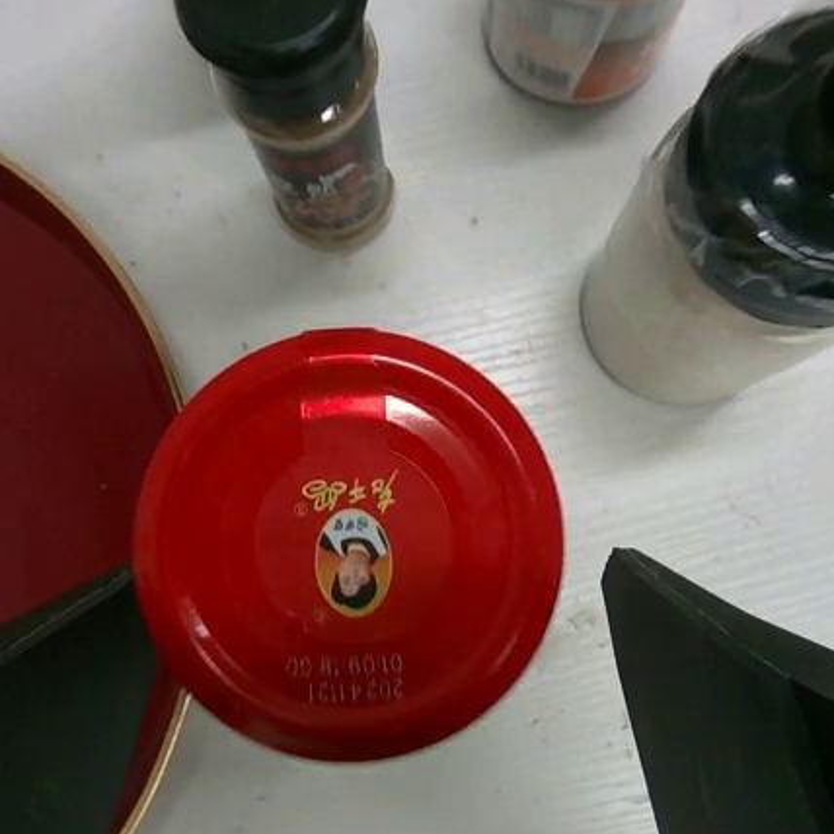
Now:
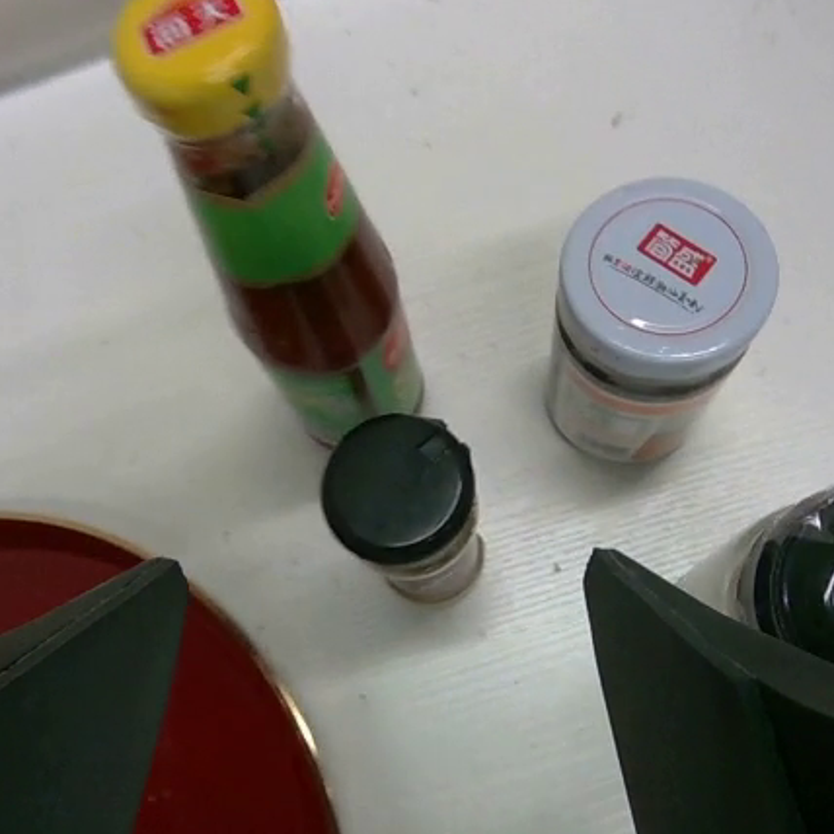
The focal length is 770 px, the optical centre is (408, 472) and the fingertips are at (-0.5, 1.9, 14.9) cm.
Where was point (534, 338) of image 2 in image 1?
out of view
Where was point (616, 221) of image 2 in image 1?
out of view
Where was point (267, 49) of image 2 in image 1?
out of view
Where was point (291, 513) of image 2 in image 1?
[173, 137]
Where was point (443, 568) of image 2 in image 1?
[330, 132]
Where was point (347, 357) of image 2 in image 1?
out of view
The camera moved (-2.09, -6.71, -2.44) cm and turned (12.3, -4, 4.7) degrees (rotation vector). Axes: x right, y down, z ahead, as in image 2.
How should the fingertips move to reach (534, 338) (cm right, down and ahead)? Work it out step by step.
In image 1: out of view, so can't triangulate
Estimated depth ≈ 32.1 cm
Right of the camera = (x - centre x) * depth / focal length = (534 - 408) * 32.1 / 770 = 5.3 cm
Down from the camera = (y - centre y) * depth / focal length = (338 - 472) * 32.1 / 770 = -5.6 cm
From the fingertips = (right, down, depth) - fingertips = (5.3, -5.6, 32.1) - (-0.5, 1.9, 14.9) = (5.8, -7.5, 17.2) cm
Would the fingertips close on that exact spot? no
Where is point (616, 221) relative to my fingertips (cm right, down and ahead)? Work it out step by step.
In image 1: out of view, so can't triangulate
Estimated depth ≈ 22.6 cm
Right of the camera = (x - centre x) * depth / focal length = (616 - 408) * 22.6 / 770 = 6.1 cm
Down from the camera = (y - centre y) * depth / focal length = (221 - 472) * 22.6 / 770 = -7.4 cm
From the fingertips = (right, down, depth) - fingertips = (6.1, -7.4, 22.6) - (-0.5, 1.9, 14.9) = (6.6, -9.3, 7.7) cm
Would the fingertips close on that exact spot? no
